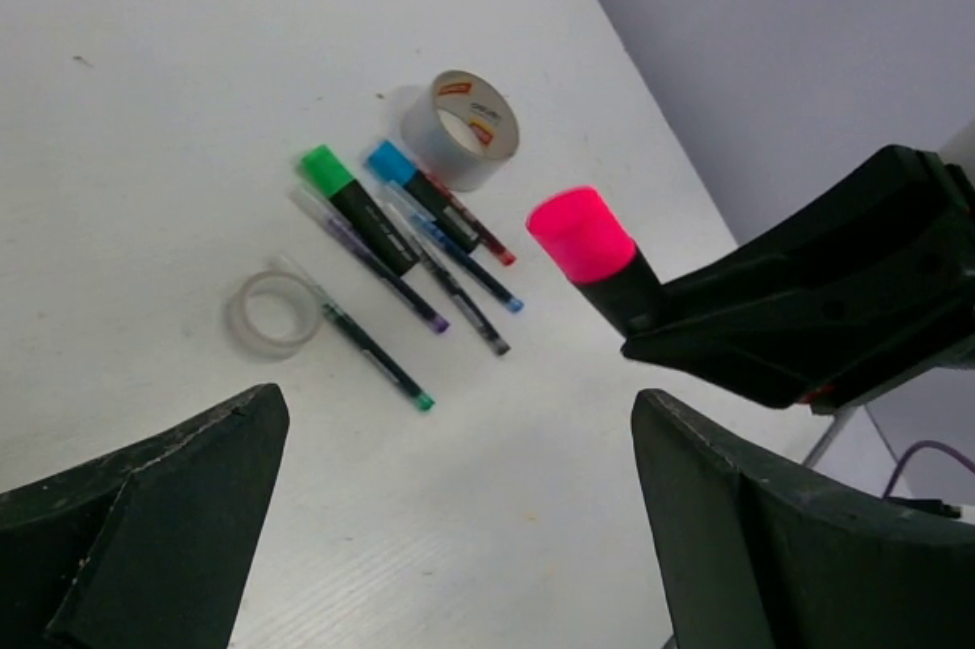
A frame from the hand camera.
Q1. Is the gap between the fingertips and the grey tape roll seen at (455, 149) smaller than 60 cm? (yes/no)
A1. yes

